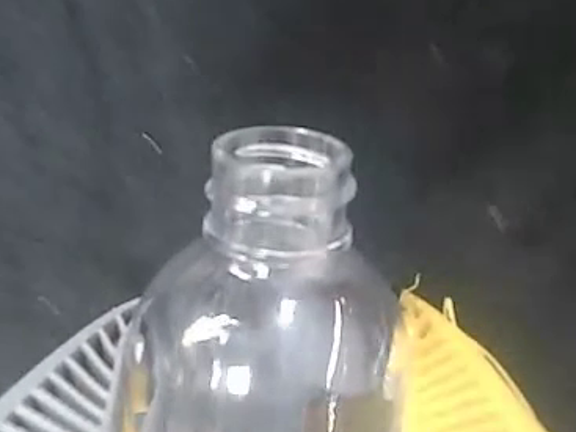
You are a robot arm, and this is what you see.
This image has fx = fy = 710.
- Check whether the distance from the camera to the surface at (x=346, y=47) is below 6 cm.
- no
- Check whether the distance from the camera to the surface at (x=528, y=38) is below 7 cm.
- no
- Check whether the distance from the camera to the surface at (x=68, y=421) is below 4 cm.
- no
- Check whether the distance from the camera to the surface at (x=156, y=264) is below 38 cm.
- yes
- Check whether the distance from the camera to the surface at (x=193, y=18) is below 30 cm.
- yes
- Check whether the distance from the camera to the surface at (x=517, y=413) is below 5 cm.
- no
